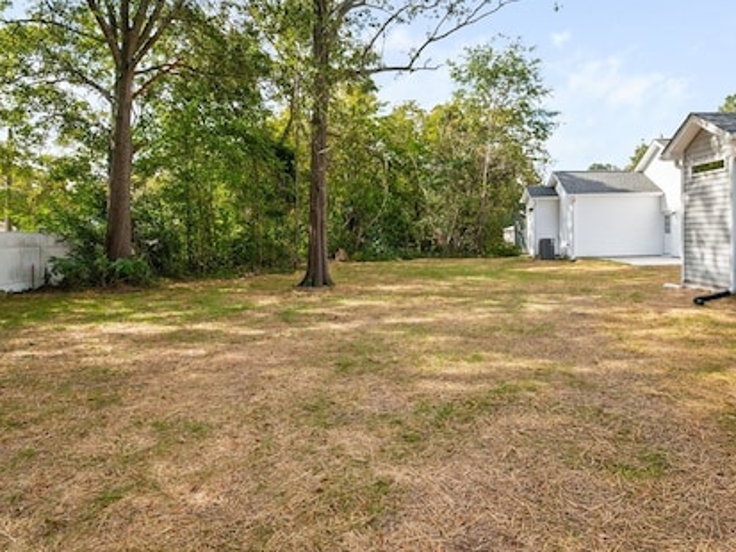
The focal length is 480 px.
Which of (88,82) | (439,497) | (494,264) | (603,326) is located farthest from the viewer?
(494,264)

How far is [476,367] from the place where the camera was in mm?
4536

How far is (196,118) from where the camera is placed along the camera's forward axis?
42.8ft

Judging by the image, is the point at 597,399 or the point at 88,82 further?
the point at 88,82

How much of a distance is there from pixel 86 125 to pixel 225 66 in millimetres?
4389

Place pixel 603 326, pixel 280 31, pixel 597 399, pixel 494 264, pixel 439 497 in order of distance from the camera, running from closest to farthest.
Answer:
pixel 439 497
pixel 597 399
pixel 603 326
pixel 280 31
pixel 494 264

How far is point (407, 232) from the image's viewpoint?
21919mm

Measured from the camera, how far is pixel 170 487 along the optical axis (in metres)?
2.69

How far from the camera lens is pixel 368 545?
2.06m

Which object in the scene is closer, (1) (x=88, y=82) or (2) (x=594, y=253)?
(1) (x=88, y=82)

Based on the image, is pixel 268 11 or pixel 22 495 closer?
pixel 22 495

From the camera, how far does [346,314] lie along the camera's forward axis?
7.87 metres

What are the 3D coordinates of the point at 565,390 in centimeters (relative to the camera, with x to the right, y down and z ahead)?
(160, 91, 377)

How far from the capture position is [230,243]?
1513 centimetres

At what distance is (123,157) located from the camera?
11.6 meters

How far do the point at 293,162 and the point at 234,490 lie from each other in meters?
13.8

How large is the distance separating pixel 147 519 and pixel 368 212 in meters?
19.0

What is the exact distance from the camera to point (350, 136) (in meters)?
12.9

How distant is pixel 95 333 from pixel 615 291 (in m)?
8.77

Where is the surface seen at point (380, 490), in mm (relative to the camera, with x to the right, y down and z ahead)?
(84, 1043, 2483)

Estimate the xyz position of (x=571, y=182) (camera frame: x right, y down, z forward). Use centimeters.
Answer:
(835, -384, 1848)

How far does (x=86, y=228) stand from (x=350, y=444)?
38.3ft

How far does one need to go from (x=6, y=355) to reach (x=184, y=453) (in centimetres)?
396
